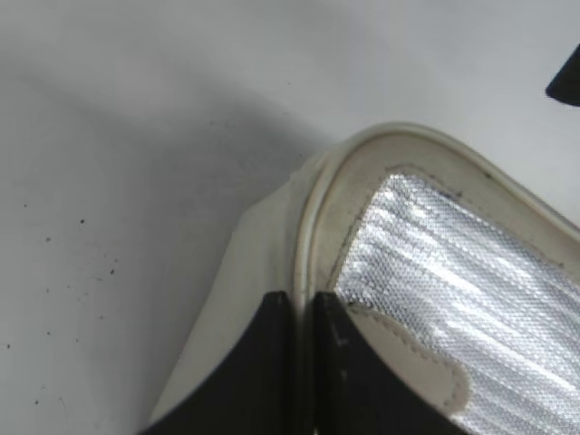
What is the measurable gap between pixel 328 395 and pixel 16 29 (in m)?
0.294

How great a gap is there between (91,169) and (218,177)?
75mm

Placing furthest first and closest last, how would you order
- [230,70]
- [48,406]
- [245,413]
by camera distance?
1. [230,70]
2. [48,406]
3. [245,413]

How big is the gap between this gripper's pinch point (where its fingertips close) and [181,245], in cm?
16.4

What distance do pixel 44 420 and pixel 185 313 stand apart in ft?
0.300

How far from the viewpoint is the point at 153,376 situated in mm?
256

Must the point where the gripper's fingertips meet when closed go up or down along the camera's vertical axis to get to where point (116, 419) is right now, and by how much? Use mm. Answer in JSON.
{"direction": "down", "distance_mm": 85}

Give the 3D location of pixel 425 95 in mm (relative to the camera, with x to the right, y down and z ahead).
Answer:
(94, -74, 312)

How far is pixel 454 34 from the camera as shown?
324 mm

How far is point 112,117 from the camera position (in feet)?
0.898

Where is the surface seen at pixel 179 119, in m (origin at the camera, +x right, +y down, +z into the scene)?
(-0.069, -0.052, 0.280)

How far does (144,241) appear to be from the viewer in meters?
0.266

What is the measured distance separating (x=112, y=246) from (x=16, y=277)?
0.053 m

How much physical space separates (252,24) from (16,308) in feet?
0.734

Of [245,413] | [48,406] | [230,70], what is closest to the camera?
[245,413]

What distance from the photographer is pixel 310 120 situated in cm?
29.5

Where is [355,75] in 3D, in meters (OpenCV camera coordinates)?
(0.045, -0.087, 0.305)

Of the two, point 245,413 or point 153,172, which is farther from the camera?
point 153,172

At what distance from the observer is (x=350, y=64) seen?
0.306m

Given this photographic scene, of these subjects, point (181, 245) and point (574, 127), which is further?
point (574, 127)

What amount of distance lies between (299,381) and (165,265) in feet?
0.591

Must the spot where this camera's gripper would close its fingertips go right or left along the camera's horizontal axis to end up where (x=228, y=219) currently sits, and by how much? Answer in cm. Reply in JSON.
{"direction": "left", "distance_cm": 4.1}

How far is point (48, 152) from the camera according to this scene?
26.5 cm

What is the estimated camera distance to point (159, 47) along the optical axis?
285 millimetres

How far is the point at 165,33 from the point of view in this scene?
0.942 ft

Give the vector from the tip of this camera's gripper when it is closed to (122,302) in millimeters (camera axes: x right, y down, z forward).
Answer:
(-100, 22, 139)

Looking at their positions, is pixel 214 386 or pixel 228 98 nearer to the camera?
pixel 214 386
